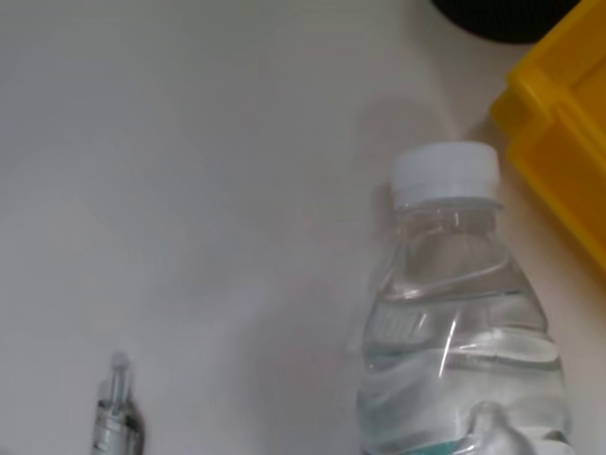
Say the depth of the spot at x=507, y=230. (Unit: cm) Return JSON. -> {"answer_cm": 20.5}
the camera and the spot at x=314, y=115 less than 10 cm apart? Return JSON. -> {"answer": false}
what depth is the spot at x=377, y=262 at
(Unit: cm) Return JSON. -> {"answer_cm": 20.2}
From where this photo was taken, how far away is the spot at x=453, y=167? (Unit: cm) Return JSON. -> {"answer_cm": 17.8}
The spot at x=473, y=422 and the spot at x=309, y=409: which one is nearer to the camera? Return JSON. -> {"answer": "spot at x=473, y=422"}
